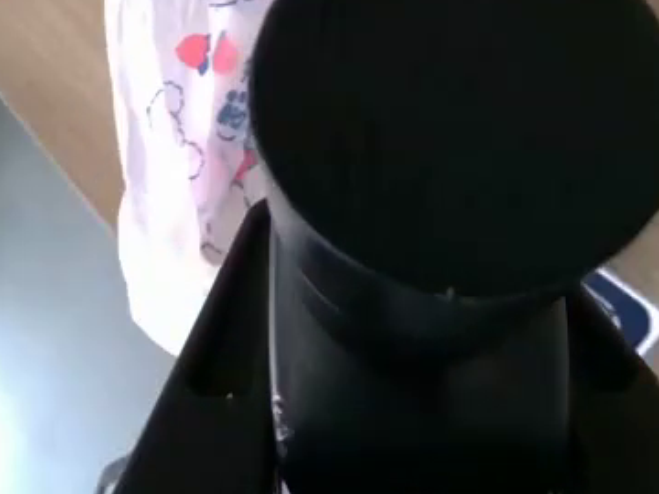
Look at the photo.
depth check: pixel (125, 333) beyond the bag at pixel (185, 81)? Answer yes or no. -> Yes.
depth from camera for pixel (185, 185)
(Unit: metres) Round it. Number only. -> 0.38
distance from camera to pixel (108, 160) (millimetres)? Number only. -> 485
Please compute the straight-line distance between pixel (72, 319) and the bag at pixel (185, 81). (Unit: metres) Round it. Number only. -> 1.06
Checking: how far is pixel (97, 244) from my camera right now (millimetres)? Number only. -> 1335
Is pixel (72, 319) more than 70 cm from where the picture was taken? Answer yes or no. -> Yes.
